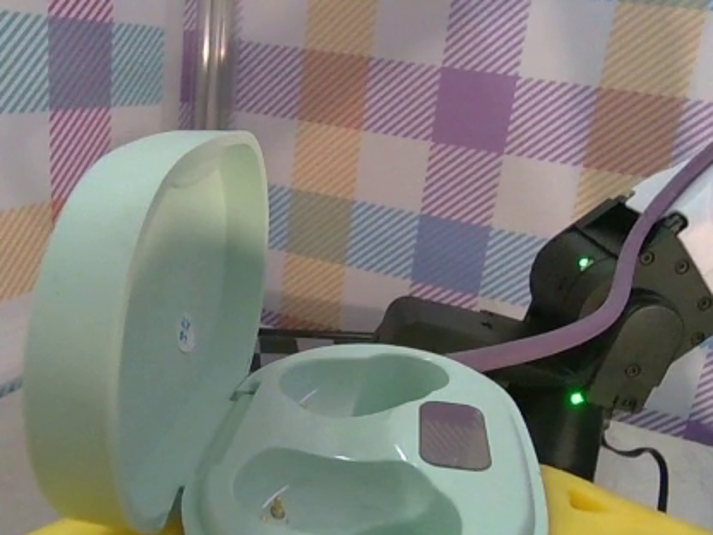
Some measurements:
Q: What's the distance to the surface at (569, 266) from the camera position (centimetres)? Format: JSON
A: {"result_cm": 32.2}
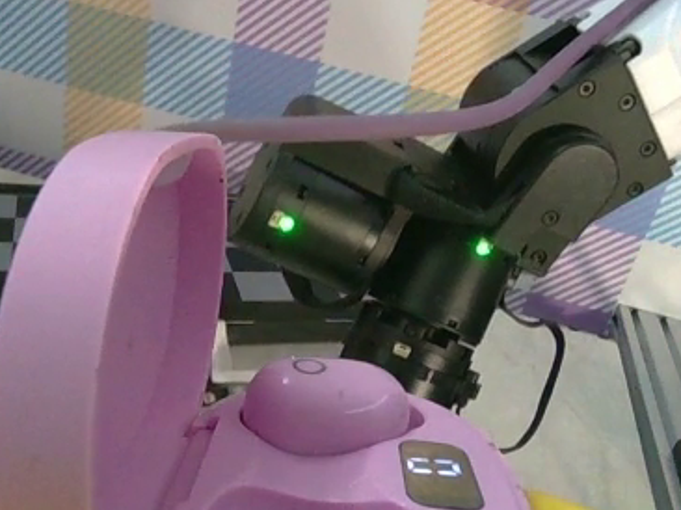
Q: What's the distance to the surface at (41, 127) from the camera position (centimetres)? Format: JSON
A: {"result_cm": 79.9}
